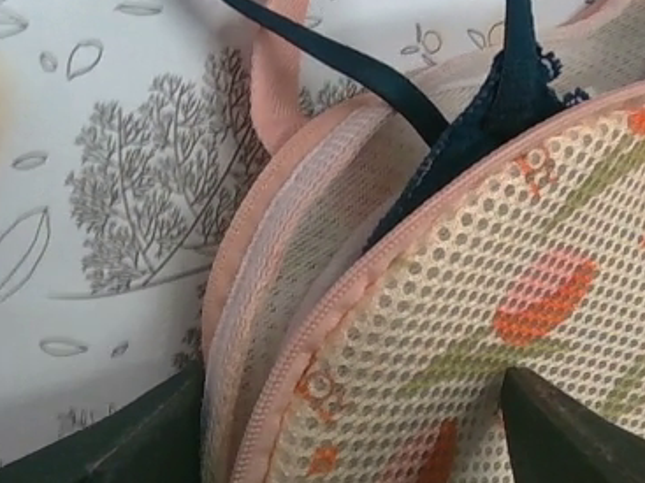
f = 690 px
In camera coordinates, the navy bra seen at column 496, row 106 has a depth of five inches.
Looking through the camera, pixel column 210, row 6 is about six inches away.
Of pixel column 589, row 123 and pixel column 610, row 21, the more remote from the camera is pixel column 610, row 21.
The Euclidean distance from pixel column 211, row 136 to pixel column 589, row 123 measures three inches.
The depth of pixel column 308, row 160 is six inches.
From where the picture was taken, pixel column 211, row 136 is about six inches away.
